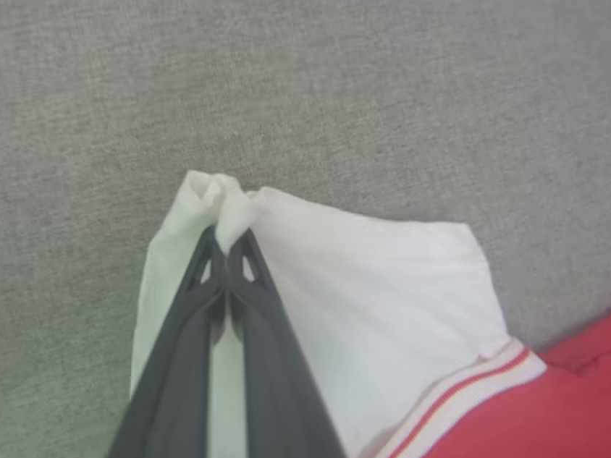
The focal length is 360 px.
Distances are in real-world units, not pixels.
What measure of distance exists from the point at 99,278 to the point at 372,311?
0.10 meters

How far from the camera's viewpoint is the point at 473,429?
6.27 inches

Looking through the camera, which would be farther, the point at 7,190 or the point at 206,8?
the point at 206,8

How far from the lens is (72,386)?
0.396 feet

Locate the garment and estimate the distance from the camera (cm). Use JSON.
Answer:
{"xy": [363, 300], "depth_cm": 14.3}

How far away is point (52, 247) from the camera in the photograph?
0.389 ft

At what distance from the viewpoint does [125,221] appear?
12.6cm

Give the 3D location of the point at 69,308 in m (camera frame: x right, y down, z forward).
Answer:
(-0.086, 0.030, 0.120)

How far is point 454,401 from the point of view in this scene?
15.4cm

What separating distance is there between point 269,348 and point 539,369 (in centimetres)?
15.1

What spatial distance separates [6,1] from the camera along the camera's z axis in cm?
11.5

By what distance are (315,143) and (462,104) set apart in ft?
0.23

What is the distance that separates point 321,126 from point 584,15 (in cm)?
15.1

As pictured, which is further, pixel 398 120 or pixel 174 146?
pixel 398 120

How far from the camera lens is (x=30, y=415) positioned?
0.12m

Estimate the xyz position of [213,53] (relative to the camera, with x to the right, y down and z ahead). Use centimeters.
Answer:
(-3.6, -7.1, 13.6)

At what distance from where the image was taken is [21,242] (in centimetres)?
11.5
